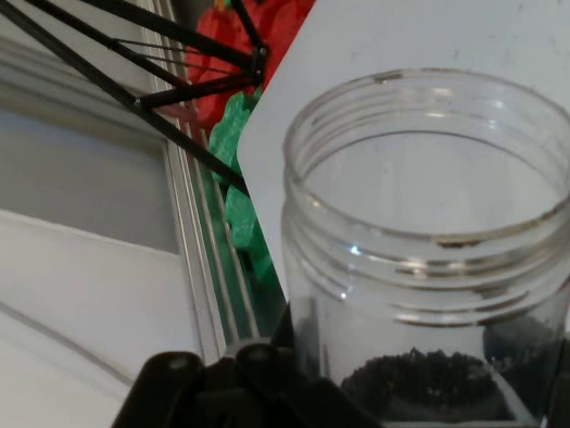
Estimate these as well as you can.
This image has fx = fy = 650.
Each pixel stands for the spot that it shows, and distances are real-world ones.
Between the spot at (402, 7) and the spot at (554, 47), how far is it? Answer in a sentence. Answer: The distance separating the spot at (554, 47) and the spot at (402, 7) is roughly 180 millimeters.
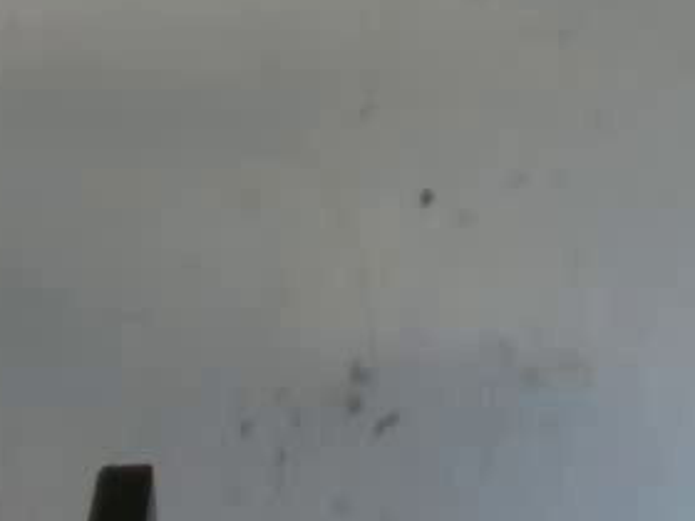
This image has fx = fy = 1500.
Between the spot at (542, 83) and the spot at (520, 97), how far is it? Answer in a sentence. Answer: The distance separating the spot at (520, 97) and the spot at (542, 83) is roughly 6 millimeters.
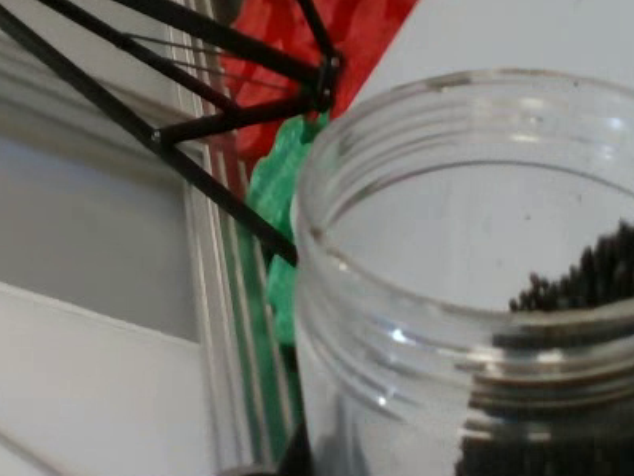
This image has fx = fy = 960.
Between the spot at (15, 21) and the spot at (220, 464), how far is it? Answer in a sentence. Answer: The distance separating the spot at (220, 464) and the spot at (15, 21) is roughly 385 millimeters.
